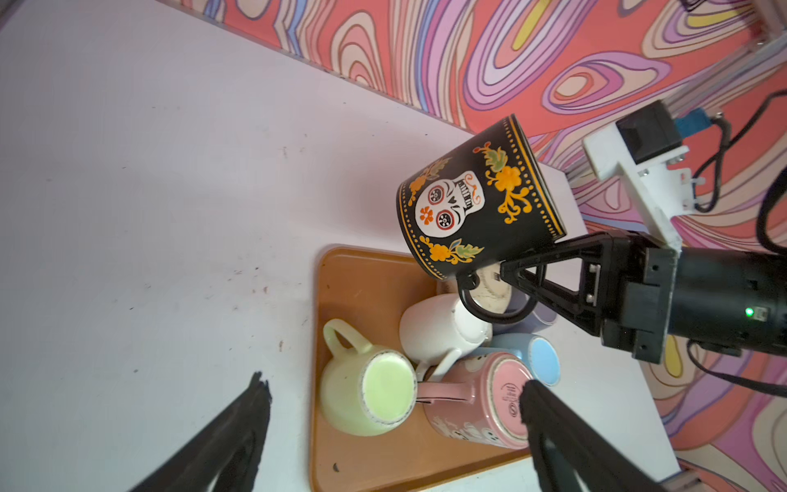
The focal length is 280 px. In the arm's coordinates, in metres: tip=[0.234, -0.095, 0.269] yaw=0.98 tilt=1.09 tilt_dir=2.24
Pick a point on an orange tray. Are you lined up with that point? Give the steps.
Orange tray: pixel (370, 284)
Spot straight below the gripper: (273, 410)
Offset right in the image: about 0.099 m
Offset up in the image: about 0.146 m
Image right, in the arm's axes = (cos(yaw), sin(yaw)) = (cos(0.98), sin(0.98)) = (0.557, 0.830)
Image up, in the arm's axes = (-sin(yaw), cos(yaw)) = (-0.830, 0.557)
Move = offset right * image right + offset up * image up = 0.099 * (0.557, 0.830) + 0.146 * (-0.830, 0.557) = (-0.066, 0.163) m
Target = tip + move = (0.234, -0.095) + (-0.066, 0.163) = (0.168, 0.068) m
Length of the move = sqrt((-0.066)^2 + 0.163^2) = 0.176 m
Lined up (within 0.02 m)? 0.176 >= 0.02, so no
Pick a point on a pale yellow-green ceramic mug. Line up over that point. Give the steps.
Pale yellow-green ceramic mug: pixel (367, 383)
Spot straight below the gripper: (273, 410)
Offset right in the image: about 0.057 m
Offset up in the image: about 0.018 m
Image right, in the arm's axes = (cos(yaw), sin(yaw)) = (cos(0.98), sin(0.98)) = (0.557, 0.830)
Image up, in the arm's axes = (-sin(yaw), cos(yaw)) = (-0.830, 0.557)
Move = offset right * image right + offset up * image up = 0.057 * (0.557, 0.830) + 0.018 * (-0.830, 0.557) = (0.017, 0.057) m
Target = tip + move = (0.234, -0.095) + (0.017, 0.057) = (0.251, -0.038) m
Length of the move = sqrt(0.017^2 + 0.057^2) = 0.059 m
Lined up before moving (within 0.02 m)? 0.059 >= 0.02, so no
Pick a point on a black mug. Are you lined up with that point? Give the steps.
Black mug: pixel (476, 212)
Spot straight below the gripper: (273, 410)
Offset right in the image: about 0.087 m
Offset up in the image: about 0.120 m
Image right, in the arm's axes = (cos(yaw), sin(yaw)) = (cos(0.98), sin(0.98)) = (0.557, 0.830)
Image up, in the arm's axes = (-sin(yaw), cos(yaw)) = (-0.830, 0.557)
Move = offset right * image right + offset up * image up = 0.087 * (0.557, 0.830) + 0.120 * (-0.830, 0.557) = (-0.051, 0.139) m
Target = tip + move = (0.234, -0.095) + (-0.051, 0.139) = (0.183, 0.044) m
Length of the move = sqrt((-0.051)^2 + 0.139^2) = 0.148 m
Lined up (within 0.02 m)? 0.148 >= 0.02, so no
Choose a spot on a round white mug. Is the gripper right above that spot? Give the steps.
Round white mug: pixel (441, 332)
Spot straight below the gripper: (273, 410)
Offset right in the image: about 0.156 m
Offset up in the image: about 0.073 m
Image right, in the arm's axes = (cos(yaw), sin(yaw)) = (cos(0.98), sin(0.98)) = (0.557, 0.830)
Image up, in the arm's axes = (-sin(yaw), cos(yaw)) = (-0.830, 0.557)
Move = offset right * image right + offset up * image up = 0.156 * (0.557, 0.830) + 0.073 * (-0.830, 0.557) = (0.026, 0.170) m
Target = tip + move = (0.234, -0.095) + (0.026, 0.170) = (0.260, 0.075) m
Length of the move = sqrt(0.026^2 + 0.170^2) = 0.172 m
Lined up (within 0.02 m)? 0.172 >= 0.02, so no
